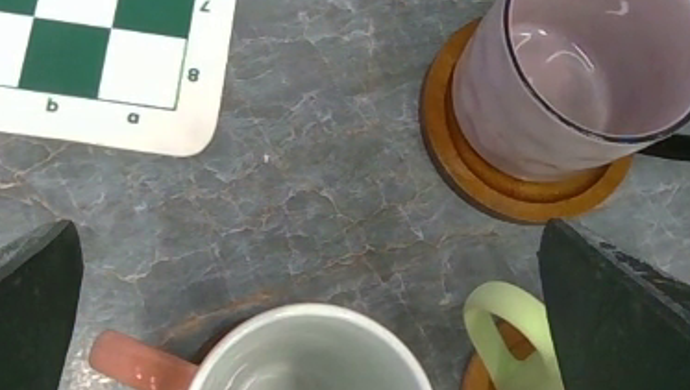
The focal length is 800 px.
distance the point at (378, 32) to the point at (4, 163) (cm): 19
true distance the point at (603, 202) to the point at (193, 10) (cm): 22
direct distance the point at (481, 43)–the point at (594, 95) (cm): 9
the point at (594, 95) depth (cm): 39
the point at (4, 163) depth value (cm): 36
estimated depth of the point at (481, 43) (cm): 33
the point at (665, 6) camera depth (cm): 34
